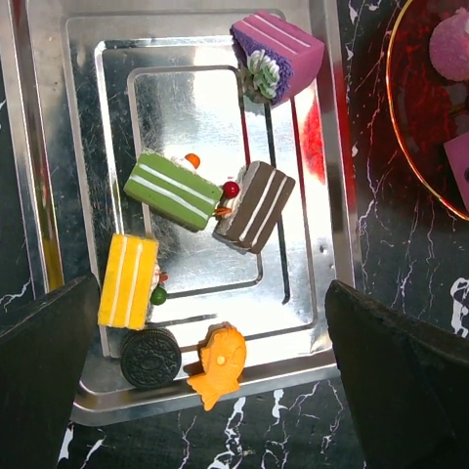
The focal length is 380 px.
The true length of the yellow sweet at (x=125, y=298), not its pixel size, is 63 millimetres.
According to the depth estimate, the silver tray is 287 millimetres from the camera.
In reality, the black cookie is 44 millimetres wide.
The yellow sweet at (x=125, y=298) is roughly 31 millimetres across.
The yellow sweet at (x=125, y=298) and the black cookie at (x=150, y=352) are 50 millimetres apart.
